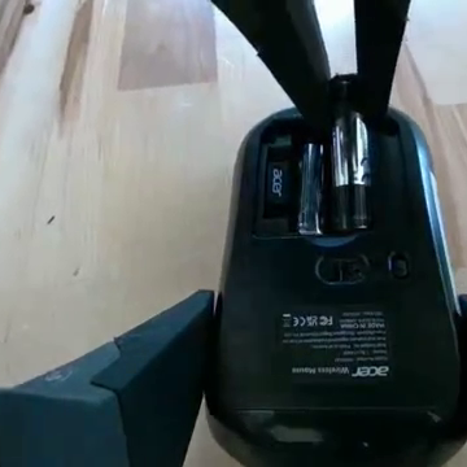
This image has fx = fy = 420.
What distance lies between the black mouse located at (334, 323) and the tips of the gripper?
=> Roughly 2.0 centimeters.
